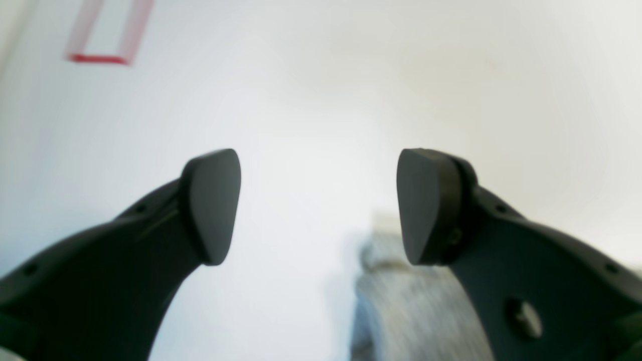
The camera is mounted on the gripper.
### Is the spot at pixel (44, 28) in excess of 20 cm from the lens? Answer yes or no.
Yes

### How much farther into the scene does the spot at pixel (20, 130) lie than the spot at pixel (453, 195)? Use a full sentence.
Measured from the camera, the spot at pixel (20, 130) sits behind the spot at pixel (453, 195) by 22.4 cm.

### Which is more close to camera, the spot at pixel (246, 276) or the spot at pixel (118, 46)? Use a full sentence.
Between the spot at pixel (246, 276) and the spot at pixel (118, 46), the one closer to the camera is the spot at pixel (246, 276).

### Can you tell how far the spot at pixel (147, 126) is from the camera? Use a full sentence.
The spot at pixel (147, 126) is at a depth of 27.5 cm.

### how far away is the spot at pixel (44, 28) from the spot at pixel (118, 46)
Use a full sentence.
distance from the spot at pixel (118, 46) to the spot at pixel (44, 28) is roughly 12.8 cm

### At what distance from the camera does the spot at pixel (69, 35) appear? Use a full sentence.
The range from the camera to the spot at pixel (69, 35) is 32.0 cm.

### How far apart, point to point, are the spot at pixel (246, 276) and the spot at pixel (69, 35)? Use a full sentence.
Measured point to point, the spot at pixel (246, 276) and the spot at pixel (69, 35) are 36.2 cm apart.

